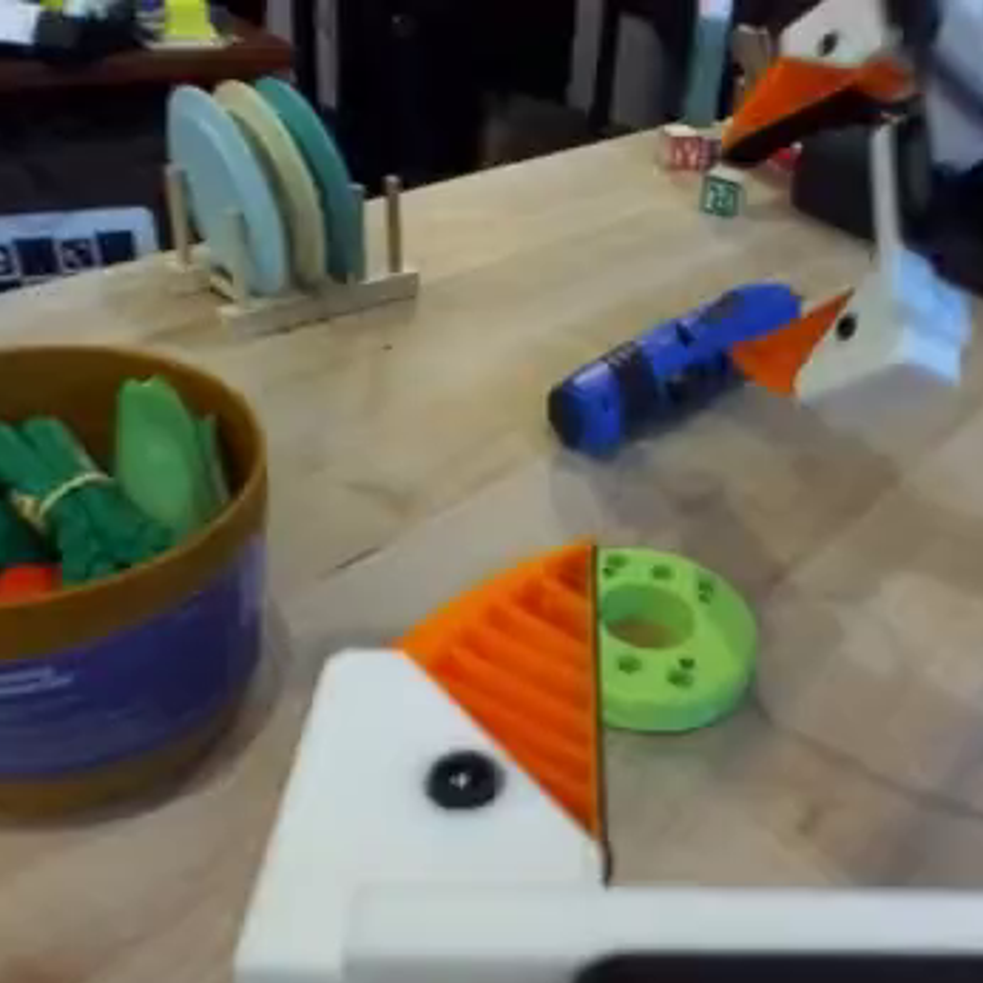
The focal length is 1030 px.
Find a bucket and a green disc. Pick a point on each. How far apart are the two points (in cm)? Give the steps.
Bucket: pixel (44, 705), depth ≈ 28.1 cm
Green disc: pixel (674, 620), depth ≈ 41.5 cm
Gap across the image ≈ 18.1 cm
Depth gap = 41.5 - 28.1 = 13.4 cm
Total distance = sqrt(gap across the image^2 + depth gap^2) = sqrt(18.1^2 + 13.4^2) = 22.5 cm
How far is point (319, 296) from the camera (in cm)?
60.3
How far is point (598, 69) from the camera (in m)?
2.69
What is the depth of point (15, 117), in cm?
133.1
